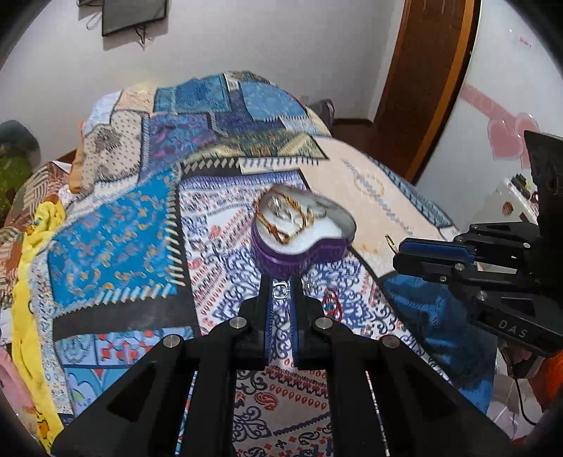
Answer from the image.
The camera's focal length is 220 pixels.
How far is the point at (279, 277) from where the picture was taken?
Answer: Around 185 millimeters.
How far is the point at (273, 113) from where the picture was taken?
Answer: Around 629 millimeters.
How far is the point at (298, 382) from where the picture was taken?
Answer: Around 128 millimeters.
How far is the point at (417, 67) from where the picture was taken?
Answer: Around 1175 millimeters.
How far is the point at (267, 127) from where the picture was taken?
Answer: Around 583 millimeters.
